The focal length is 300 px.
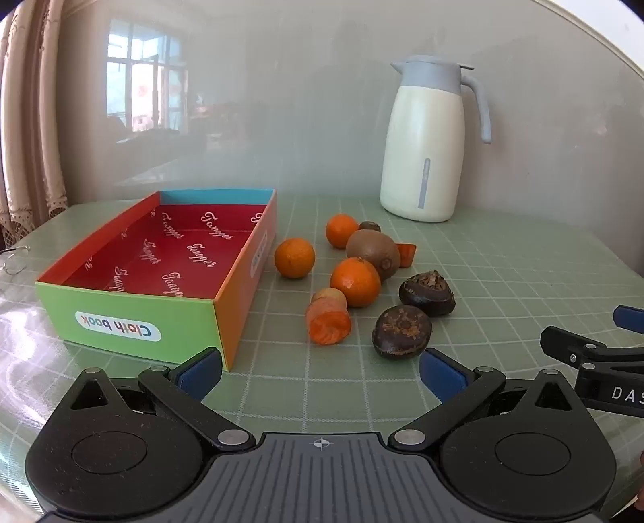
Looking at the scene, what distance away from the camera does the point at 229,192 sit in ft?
1.15

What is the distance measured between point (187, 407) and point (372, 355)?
153 millimetres

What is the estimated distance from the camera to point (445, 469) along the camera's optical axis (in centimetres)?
4.7

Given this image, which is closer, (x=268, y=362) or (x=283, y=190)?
(x=268, y=362)

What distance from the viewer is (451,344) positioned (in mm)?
215

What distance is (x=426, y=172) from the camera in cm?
39.6

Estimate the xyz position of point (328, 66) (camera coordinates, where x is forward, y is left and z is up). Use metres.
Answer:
(0.435, -0.011, 0.372)

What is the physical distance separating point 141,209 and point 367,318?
0.29 meters

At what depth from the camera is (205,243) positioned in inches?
13.30

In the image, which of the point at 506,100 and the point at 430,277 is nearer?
the point at 430,277

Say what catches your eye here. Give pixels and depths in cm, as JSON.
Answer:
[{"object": "empty box", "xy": [133, 318], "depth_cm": 15.8}, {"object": "green gridded worktop", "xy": [503, 262], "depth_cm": 34.3}]

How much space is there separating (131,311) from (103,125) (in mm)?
600

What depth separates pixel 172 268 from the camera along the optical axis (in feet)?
0.94

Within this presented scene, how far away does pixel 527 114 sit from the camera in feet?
1.45

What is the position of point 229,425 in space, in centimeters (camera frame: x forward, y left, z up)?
(6.4, 2.2, -3.5)

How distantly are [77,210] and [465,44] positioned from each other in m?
0.85

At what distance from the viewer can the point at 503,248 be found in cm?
37.9

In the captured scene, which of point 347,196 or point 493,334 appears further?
point 347,196
